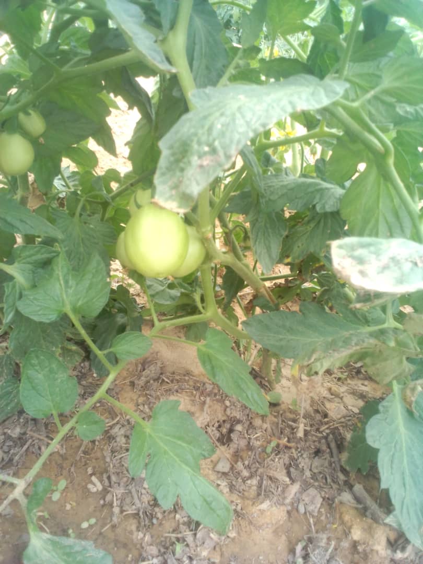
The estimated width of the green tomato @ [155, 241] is 4.7 centimetres.
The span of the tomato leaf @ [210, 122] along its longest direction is 11.5 centimetres.
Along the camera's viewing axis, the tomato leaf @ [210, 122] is 36.7 centimetres out.
